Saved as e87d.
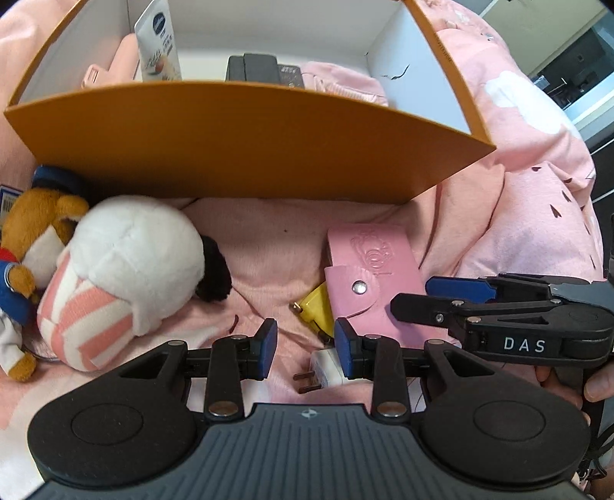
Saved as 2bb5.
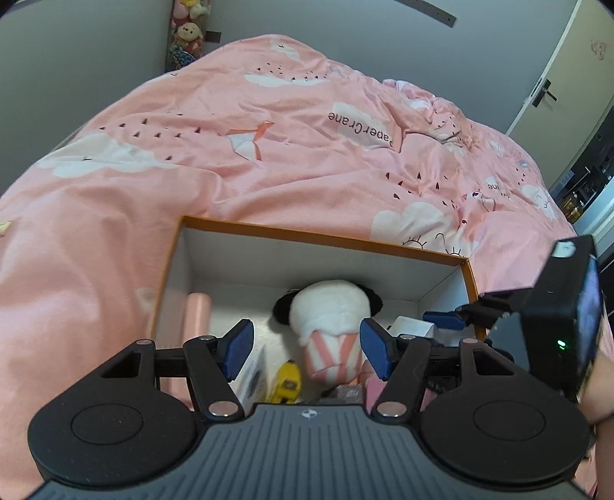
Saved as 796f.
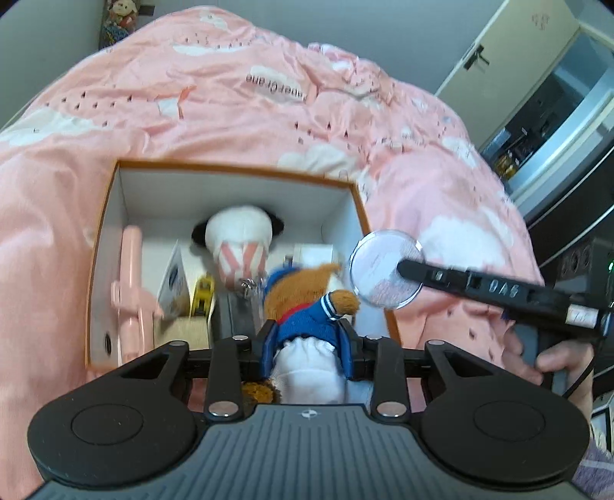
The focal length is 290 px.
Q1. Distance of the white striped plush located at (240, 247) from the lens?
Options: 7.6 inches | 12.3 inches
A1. 12.3 inches

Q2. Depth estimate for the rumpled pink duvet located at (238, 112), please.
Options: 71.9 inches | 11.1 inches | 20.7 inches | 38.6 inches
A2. 20.7 inches

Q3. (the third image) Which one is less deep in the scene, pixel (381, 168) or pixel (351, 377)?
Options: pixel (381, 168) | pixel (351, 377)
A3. pixel (351, 377)

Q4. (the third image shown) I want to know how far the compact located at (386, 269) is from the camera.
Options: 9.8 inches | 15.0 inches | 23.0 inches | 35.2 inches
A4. 9.8 inches

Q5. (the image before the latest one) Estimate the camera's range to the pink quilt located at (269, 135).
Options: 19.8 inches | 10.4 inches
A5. 19.8 inches

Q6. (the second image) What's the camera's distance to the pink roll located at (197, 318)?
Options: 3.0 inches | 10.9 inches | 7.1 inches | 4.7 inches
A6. 10.9 inches

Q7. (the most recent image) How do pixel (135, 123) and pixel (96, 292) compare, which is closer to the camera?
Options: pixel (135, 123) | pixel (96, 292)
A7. pixel (96, 292)

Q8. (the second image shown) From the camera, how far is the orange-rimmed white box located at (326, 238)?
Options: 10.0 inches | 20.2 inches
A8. 10.0 inches

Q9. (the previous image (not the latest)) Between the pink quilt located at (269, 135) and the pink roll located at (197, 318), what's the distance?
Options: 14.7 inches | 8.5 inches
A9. 14.7 inches

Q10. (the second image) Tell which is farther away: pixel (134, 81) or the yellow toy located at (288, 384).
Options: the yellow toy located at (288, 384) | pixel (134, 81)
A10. pixel (134, 81)

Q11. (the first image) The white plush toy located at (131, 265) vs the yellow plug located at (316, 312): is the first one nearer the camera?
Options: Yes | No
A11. Yes

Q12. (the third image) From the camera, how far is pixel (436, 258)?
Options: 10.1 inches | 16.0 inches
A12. 16.0 inches

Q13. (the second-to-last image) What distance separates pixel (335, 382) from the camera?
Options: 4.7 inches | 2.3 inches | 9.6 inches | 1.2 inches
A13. 9.6 inches

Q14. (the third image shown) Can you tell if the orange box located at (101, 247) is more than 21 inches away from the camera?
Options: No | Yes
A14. No

